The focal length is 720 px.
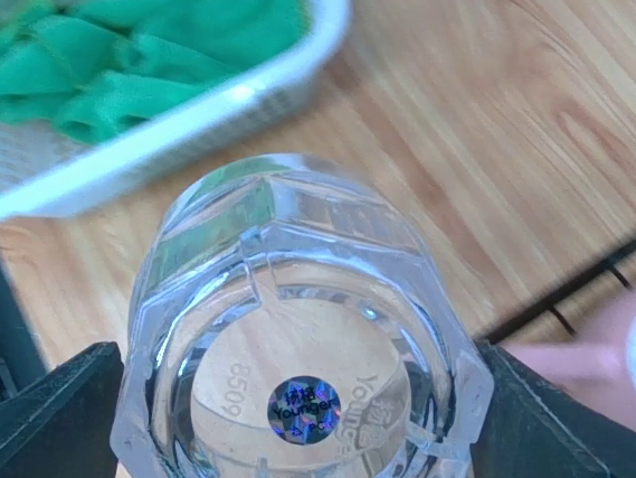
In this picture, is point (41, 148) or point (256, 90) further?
point (41, 148)

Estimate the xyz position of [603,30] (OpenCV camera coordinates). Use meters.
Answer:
(0.171, -0.125, 0.447)

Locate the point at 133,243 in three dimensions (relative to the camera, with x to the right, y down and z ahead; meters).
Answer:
(-0.122, 0.003, 0.474)

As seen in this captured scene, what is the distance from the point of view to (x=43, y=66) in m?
0.453

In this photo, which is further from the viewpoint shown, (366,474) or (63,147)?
(63,147)

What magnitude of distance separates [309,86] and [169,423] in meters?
0.346

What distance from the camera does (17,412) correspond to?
0.101 meters

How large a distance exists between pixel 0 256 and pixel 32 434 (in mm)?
441

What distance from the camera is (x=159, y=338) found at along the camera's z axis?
11.8 cm

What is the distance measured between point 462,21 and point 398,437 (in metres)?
0.395

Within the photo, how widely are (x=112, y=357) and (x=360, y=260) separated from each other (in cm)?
5.3

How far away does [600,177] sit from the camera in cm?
42.1

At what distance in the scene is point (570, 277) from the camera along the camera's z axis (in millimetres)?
404

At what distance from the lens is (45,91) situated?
45.9 cm

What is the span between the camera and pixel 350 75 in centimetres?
47.5

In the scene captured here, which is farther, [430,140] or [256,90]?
[430,140]

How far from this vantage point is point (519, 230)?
42.2cm

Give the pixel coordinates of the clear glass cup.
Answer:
(302,366)
